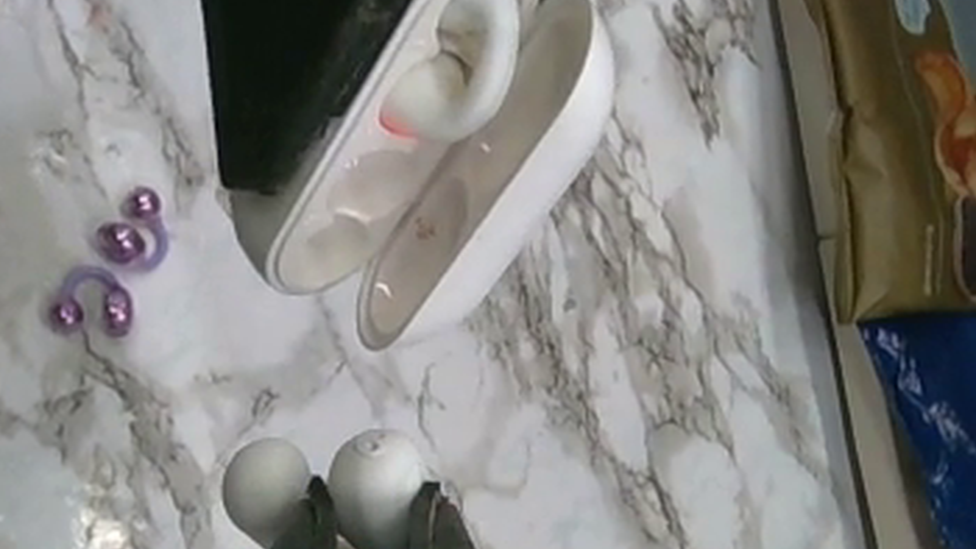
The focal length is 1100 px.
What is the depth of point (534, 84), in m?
0.155
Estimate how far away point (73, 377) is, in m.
0.388
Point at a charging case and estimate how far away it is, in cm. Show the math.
Location: (422, 215)
Edge pixels: (366, 84), (536, 225)
Span in the image = √((536 − 366)² + (225 − 84)²) = 221 px
True span ≈ 3.2 cm
Depth = focal length × true span ÷ span in the image = 1100 × 3.2 ÷ 221 = 15.9 cm
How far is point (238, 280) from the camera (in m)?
0.419
